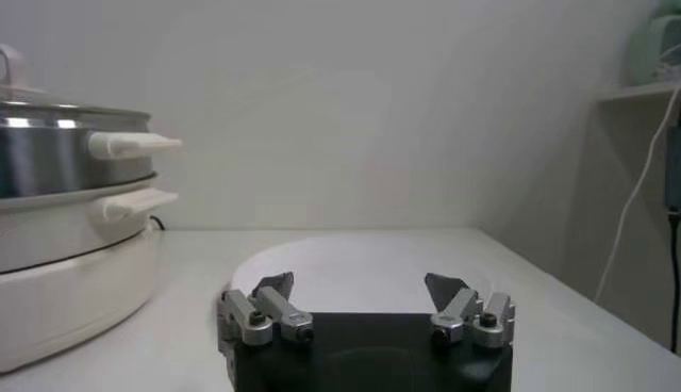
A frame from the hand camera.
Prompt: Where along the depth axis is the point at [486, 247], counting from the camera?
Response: 63.1cm

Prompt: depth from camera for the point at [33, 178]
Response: 27.5cm

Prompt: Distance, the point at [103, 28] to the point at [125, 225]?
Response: 50.5cm

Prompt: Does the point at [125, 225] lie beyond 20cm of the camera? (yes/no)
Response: yes

